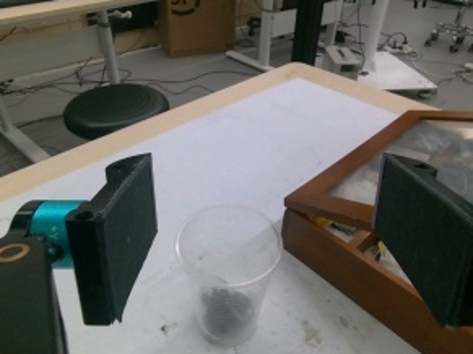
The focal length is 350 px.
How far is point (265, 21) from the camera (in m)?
2.264
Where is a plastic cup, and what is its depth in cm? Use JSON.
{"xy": [228, 237], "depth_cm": 26.5}
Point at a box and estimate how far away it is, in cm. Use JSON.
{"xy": [197, 7], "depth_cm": 243.2}
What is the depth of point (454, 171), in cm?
36.3
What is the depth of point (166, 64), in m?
2.483
